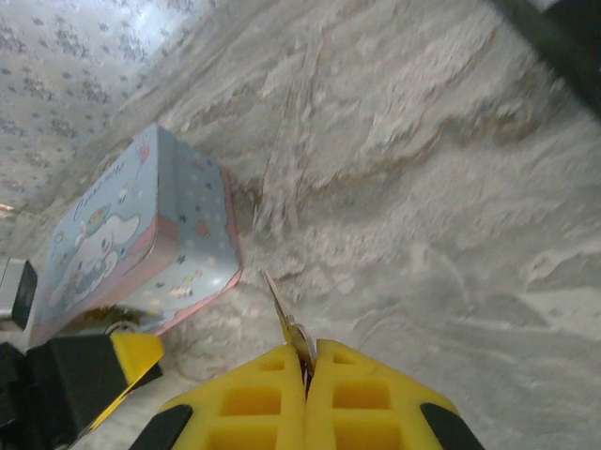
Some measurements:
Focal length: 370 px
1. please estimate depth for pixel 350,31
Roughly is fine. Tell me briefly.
Roughly 0.30 m.
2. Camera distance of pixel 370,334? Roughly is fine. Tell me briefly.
Roughly 0.19 m from the viewpoint.
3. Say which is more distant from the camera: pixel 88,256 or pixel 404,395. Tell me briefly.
It would be pixel 88,256.
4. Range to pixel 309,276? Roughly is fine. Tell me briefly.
Looks like 0.23 m.
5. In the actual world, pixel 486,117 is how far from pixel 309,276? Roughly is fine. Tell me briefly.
Best guess: 0.14 m.
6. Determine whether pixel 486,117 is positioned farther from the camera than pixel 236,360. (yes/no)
no
